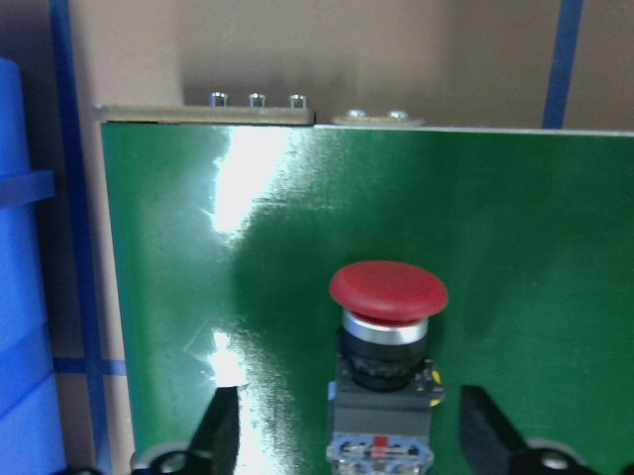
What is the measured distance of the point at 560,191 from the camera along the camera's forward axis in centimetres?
16.4

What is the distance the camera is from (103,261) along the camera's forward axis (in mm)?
254

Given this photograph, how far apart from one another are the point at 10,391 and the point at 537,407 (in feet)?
0.815

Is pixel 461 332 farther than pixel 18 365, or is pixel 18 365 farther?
pixel 18 365

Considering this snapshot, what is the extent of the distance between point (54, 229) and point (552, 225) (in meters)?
0.243

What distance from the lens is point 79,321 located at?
26.4 centimetres

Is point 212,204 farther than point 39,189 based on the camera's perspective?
No

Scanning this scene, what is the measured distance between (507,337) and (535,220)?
48mm

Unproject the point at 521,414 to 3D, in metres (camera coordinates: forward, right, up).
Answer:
(0.188, 0.083, -0.072)

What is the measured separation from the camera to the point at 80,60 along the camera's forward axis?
22.6 centimetres

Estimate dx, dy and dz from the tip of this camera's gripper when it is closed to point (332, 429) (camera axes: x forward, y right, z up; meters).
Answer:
(0.014, -0.008, -0.015)

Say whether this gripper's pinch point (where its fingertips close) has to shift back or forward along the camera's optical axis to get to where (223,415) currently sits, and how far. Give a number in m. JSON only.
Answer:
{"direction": "back", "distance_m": 0.024}

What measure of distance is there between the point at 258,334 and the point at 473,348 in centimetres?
8.5

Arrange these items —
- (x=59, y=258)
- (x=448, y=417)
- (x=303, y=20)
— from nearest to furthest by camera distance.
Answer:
(x=448, y=417)
(x=303, y=20)
(x=59, y=258)

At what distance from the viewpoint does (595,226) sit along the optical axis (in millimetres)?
167

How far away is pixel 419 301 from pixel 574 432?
3.72 inches

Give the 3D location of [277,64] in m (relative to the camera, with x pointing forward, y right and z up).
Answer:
(0.222, -0.020, 0.085)

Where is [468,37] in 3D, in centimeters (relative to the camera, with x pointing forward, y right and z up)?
(21.6, 7.0, 9.5)

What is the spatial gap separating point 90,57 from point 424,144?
0.172 meters

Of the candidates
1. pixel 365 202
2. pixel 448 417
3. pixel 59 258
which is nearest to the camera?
pixel 365 202

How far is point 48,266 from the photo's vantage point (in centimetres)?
25.6

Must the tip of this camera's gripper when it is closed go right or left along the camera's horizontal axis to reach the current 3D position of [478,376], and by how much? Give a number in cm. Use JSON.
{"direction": "right", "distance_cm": 5.2}

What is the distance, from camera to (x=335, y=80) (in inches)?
8.78

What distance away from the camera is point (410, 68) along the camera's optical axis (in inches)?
8.67

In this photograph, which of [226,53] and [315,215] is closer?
[315,215]

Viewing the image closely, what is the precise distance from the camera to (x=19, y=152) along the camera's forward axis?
0.739ft

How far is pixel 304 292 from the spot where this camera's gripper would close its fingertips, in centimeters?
4.5
